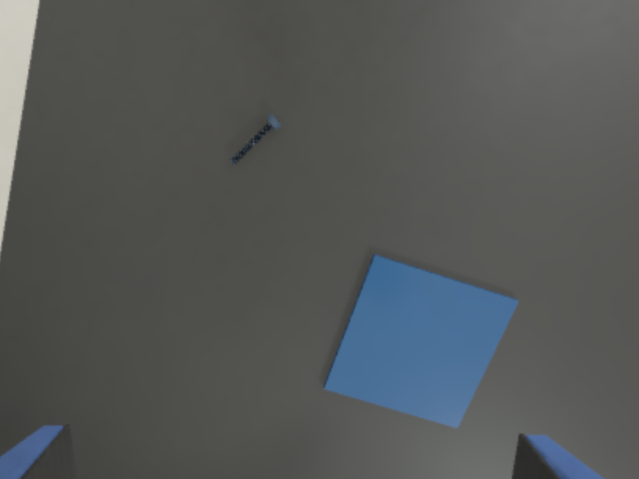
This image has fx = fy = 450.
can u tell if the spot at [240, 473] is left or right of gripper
left
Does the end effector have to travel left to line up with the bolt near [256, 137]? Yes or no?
Yes
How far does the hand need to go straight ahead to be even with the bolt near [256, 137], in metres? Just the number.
0.075
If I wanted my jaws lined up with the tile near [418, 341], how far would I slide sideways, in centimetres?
right: 5.2
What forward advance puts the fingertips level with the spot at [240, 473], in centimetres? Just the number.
7.9
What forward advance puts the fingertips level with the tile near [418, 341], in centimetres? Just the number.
7.6
